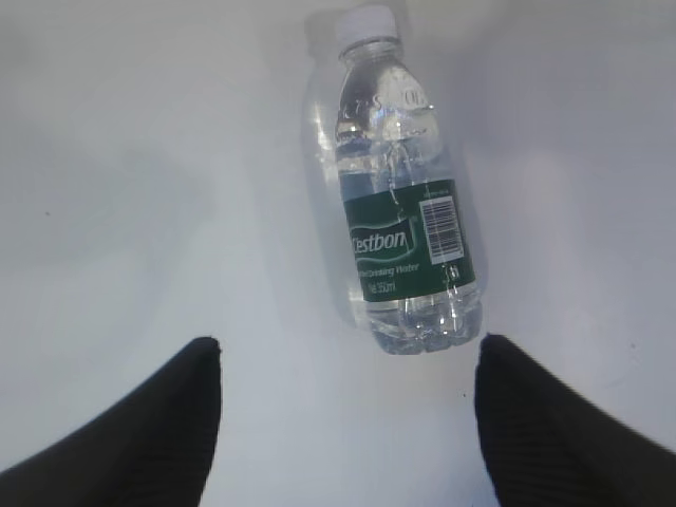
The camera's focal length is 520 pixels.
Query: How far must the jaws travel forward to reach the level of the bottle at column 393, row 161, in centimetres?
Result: 16.0 centimetres
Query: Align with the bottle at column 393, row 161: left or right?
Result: right
